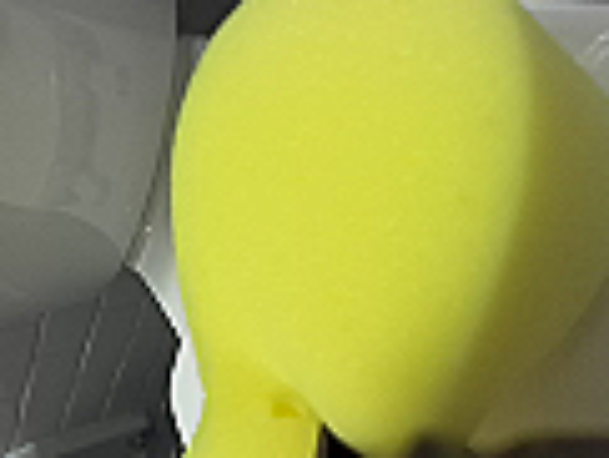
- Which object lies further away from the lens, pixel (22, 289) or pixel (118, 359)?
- pixel (118, 359)
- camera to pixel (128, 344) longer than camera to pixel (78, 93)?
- yes
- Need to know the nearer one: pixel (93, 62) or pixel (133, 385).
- pixel (93, 62)
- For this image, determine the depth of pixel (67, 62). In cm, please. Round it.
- 29cm
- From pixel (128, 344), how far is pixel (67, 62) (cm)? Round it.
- 59cm
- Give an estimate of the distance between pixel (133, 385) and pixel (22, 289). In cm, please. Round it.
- 55cm
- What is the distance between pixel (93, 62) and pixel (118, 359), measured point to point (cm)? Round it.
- 61cm
